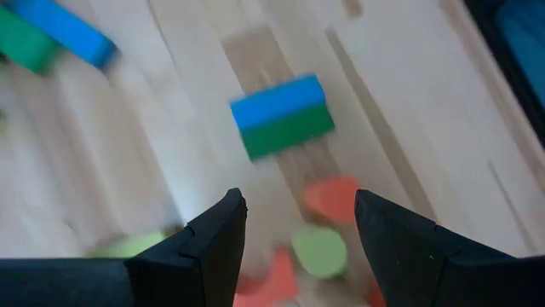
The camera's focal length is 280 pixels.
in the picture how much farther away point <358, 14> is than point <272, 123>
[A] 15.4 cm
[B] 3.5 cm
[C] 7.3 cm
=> B
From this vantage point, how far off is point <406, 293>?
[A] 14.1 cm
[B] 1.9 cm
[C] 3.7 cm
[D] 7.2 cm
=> D
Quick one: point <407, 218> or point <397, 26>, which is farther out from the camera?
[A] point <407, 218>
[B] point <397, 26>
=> B
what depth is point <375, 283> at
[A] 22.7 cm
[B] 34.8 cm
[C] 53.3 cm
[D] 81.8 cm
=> A
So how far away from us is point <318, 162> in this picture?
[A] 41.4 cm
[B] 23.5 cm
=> B
